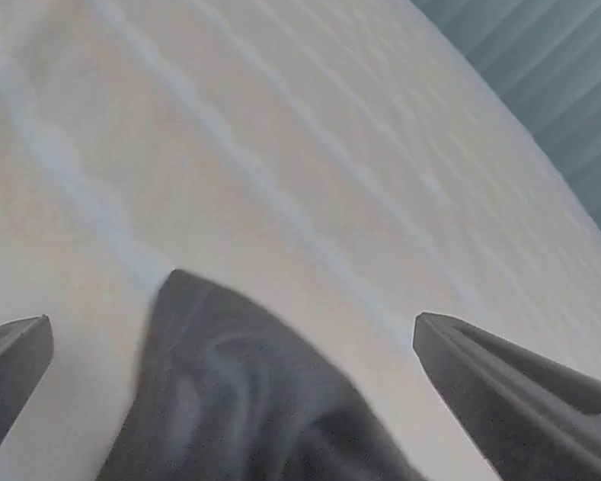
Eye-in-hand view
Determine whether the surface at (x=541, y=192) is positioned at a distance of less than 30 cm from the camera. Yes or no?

no

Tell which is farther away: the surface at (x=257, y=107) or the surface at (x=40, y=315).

the surface at (x=257, y=107)

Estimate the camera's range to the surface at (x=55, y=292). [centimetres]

around 10.2 cm

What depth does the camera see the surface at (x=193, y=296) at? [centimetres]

around 13.2 cm

